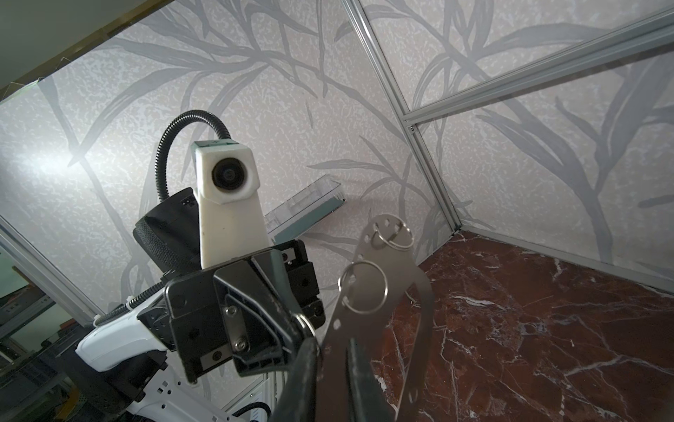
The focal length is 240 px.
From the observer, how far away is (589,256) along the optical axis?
50.6cm

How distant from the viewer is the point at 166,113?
61.2 cm

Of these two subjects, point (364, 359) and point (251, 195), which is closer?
point (364, 359)

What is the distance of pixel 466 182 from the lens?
0.71 meters

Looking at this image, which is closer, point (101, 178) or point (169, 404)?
point (169, 404)

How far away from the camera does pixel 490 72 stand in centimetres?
47.2

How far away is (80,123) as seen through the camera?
0.57 meters

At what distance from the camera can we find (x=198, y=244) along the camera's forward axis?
21.6 cm

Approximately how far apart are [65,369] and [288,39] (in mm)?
766

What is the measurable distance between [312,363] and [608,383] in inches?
20.76

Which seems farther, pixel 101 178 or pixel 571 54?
pixel 101 178

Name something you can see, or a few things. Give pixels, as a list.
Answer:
- keyring (385, 293)

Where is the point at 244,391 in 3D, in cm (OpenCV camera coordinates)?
(-27.2, 54.3, 77.2)

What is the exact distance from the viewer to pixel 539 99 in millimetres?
430

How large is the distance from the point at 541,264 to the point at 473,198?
0.24 metres

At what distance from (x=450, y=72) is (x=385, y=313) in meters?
0.62

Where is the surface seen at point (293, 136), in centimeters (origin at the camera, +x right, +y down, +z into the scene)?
(-10.2, -21.0, 69.8)

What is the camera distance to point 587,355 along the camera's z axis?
1.250 feet
